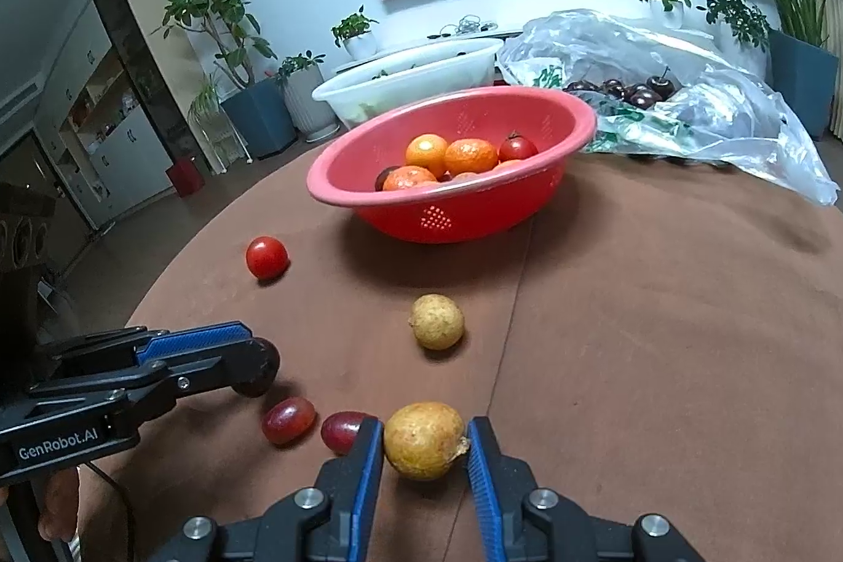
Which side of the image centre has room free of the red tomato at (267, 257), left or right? Right
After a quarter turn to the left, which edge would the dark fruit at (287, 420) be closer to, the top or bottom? Bottom
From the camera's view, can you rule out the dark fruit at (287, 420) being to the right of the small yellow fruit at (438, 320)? Yes
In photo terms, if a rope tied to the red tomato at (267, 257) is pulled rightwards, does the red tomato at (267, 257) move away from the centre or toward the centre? Toward the centre
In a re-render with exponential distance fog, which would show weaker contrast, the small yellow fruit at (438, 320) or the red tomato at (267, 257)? The red tomato
